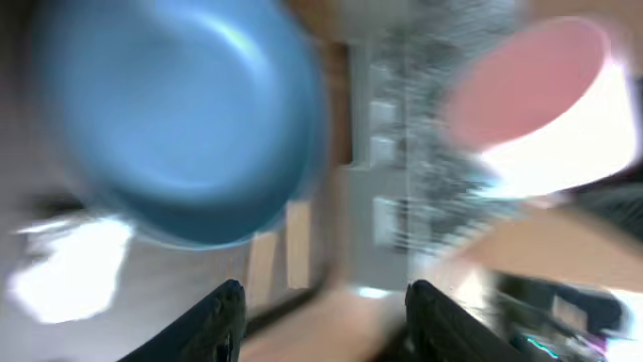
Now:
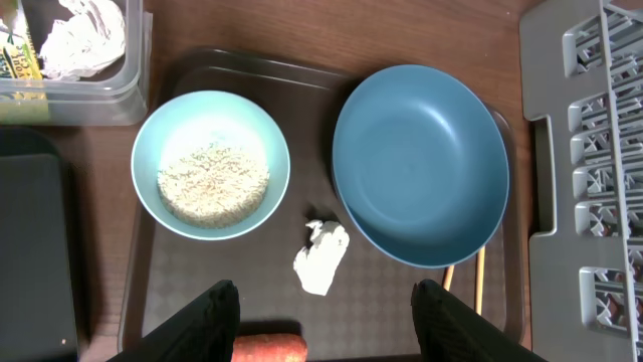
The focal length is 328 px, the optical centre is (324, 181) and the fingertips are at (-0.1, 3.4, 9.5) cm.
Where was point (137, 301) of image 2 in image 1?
out of view
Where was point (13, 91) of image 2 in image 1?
out of view
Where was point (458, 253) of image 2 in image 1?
[265, 217]
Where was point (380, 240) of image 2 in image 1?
[156, 216]
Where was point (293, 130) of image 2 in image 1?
out of view
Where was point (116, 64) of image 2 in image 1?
out of view
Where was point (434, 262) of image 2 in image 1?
[230, 237]
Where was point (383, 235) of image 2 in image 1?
[160, 207]
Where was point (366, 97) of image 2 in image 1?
out of view
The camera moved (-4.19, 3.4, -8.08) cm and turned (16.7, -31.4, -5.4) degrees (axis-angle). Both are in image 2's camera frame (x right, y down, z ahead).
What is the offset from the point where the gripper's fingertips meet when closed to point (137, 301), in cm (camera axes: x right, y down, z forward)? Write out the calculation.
In image 1: out of view, so can't triangulate
Estimated depth ≈ 26.2 cm
Right of the camera ≈ -15.1 cm
Down from the camera ≈ 9.7 cm
Offset = (right, down, depth) - fingertips = (-15.1, 9.7, 26.2) - (-0.1, 3.4, 9.5) = (-15.0, 6.3, 16.7) cm
Between the fingers? no
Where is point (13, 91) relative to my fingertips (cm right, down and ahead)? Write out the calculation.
In image 1: out of view, so can't triangulate
Estimated depth ≈ 19.7 cm
Right of the camera ≈ -18.9 cm
Down from the camera ≈ -5.5 cm
Offset = (right, down, depth) - fingertips = (-18.9, -5.5, 19.7) - (-0.1, 3.4, 9.5) = (-18.8, -8.9, 10.2) cm
Between the fingers? no
